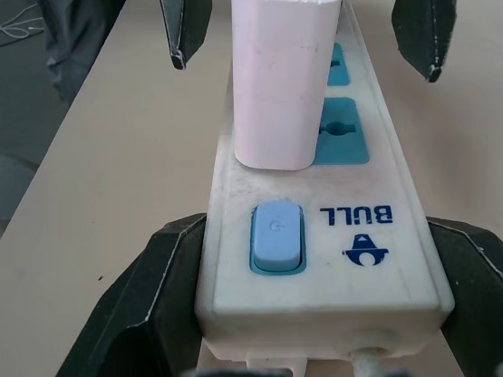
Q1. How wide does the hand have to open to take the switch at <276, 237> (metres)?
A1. About 0.011 metres across.

